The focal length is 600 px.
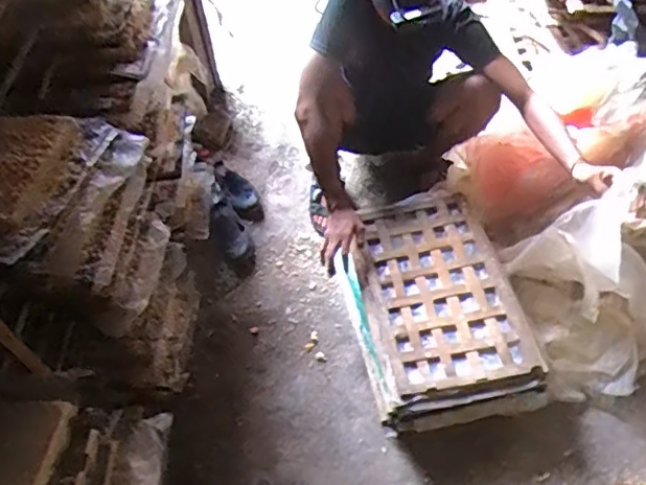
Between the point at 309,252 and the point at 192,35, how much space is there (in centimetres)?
72.0

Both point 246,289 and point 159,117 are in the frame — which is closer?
point 159,117

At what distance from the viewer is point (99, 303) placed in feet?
3.584

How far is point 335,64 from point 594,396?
0.987 metres

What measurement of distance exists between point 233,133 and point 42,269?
3.454ft

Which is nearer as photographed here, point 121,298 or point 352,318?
point 121,298

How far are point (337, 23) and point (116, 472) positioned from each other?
103.4cm

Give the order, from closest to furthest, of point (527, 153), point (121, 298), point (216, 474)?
1. point (121, 298)
2. point (216, 474)
3. point (527, 153)

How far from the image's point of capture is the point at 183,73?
1735 millimetres

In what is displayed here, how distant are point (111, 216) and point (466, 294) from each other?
0.813 metres

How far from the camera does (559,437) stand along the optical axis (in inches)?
54.00

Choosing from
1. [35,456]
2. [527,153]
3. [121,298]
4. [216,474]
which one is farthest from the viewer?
[527,153]

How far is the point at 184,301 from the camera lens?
140.5 cm

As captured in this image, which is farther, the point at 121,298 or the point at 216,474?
the point at 216,474

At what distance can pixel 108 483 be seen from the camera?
100.9 cm

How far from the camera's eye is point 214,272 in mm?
1622

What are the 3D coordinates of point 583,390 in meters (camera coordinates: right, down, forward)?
(0.612, 0.347, 1.414)

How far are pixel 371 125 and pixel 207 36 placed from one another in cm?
58.5

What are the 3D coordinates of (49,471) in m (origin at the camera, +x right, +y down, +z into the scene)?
(-0.411, 0.345, 0.905)

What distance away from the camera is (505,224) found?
1.664 m

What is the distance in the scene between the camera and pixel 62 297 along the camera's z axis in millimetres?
1026

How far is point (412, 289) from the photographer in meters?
1.435

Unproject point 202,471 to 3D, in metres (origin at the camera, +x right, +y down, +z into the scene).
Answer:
(-0.275, 0.522, 1.371)
